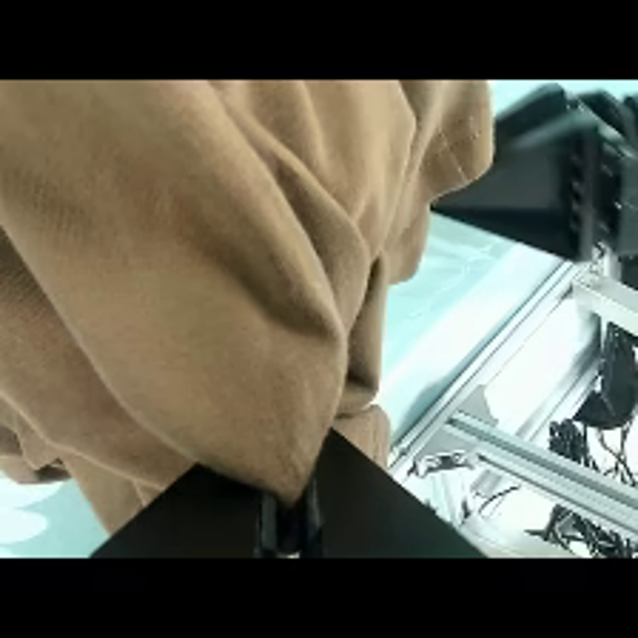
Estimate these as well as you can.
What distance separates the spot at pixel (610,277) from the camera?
57.1 centimeters.

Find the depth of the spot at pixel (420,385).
43.4 centimeters.

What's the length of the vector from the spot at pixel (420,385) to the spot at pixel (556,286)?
16.1 centimeters.

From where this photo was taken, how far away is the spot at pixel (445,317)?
43.1 centimeters.

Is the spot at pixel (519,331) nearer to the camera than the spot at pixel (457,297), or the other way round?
The spot at pixel (457,297).

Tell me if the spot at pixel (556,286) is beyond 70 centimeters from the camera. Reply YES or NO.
NO.

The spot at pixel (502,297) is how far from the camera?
47.3 centimeters.

